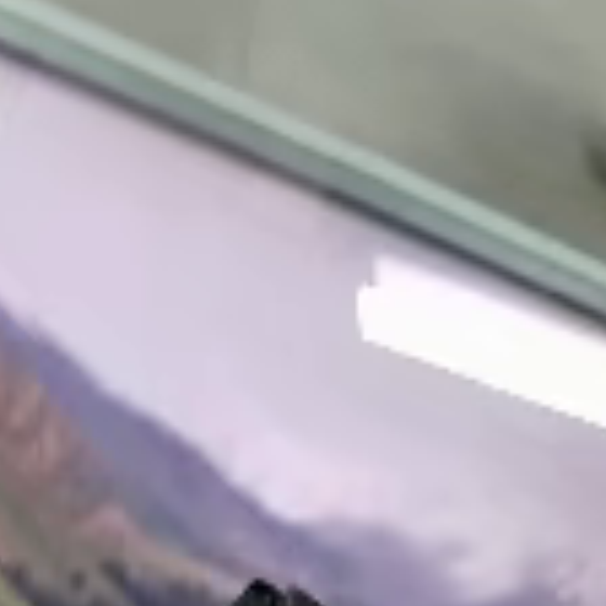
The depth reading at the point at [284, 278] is 91.2 cm.
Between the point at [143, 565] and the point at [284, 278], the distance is 27.0 cm.
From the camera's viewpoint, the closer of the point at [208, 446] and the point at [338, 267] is the point at [208, 446].
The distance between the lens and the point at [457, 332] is 97.1 cm.
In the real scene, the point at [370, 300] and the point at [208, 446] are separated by 21.4 cm, point to point.
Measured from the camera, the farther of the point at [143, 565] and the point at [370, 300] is the point at [370, 300].
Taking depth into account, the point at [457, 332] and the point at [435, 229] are 9.8 cm apart.
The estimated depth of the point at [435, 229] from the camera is 102.8 cm.
